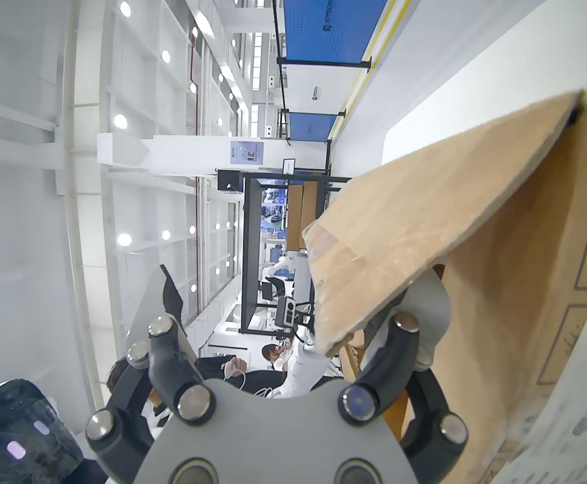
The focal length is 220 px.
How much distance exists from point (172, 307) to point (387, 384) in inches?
3.45

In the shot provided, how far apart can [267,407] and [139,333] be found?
59 millimetres

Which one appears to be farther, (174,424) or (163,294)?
(163,294)

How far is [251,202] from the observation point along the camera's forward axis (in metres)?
1.021

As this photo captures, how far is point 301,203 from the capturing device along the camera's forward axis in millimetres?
989

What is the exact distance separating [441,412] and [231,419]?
6.4cm

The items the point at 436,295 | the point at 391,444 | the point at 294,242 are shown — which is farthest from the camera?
the point at 294,242

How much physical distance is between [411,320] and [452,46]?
1849 millimetres

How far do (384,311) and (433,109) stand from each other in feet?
1.585

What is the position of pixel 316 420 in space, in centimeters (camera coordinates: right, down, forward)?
(0.6, 4.4, 5.6)

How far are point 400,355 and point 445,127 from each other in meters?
0.446

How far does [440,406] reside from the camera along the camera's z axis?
70 millimetres

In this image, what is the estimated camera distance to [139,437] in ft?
0.213

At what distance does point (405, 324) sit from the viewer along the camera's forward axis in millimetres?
71

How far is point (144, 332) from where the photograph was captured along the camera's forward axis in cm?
8.4

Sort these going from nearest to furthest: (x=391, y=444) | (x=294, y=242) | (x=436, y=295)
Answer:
1. (x=391, y=444)
2. (x=436, y=295)
3. (x=294, y=242)

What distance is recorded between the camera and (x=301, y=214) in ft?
3.262

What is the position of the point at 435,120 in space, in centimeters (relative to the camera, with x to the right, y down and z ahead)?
(26.8, -23.2, 39.3)

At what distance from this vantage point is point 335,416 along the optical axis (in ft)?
0.185

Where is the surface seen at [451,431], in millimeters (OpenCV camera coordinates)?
(47, 54, 62)

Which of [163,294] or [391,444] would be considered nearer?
[391,444]

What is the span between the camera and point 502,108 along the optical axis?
249 millimetres

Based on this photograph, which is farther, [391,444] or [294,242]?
[294,242]
